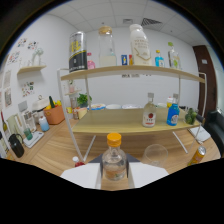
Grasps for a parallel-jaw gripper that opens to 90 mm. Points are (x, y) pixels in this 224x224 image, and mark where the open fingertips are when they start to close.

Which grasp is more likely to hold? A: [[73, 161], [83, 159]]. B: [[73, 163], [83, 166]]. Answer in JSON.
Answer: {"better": "B", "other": "blocked"}

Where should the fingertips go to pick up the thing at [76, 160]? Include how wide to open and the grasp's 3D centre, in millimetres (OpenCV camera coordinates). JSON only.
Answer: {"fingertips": [[69, 164], [87, 164]], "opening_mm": 63, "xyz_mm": [-106, 165, 226]}

